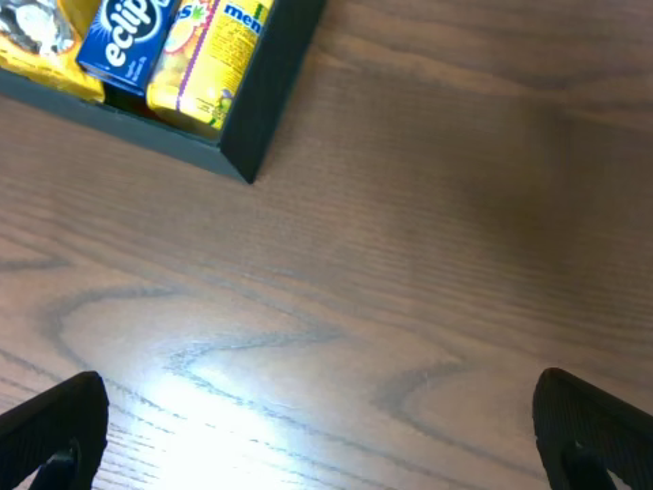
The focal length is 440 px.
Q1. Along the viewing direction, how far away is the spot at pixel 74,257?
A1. 11.8 inches

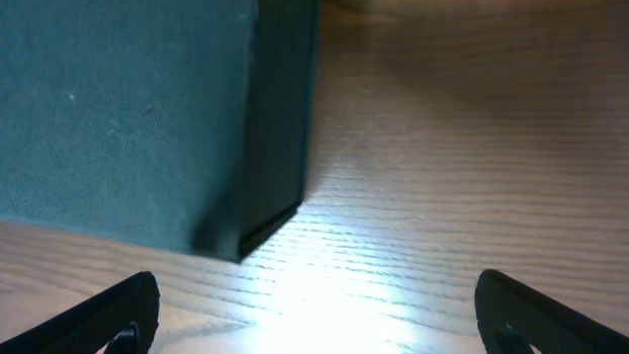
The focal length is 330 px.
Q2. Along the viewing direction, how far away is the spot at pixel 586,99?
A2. 5.9 inches

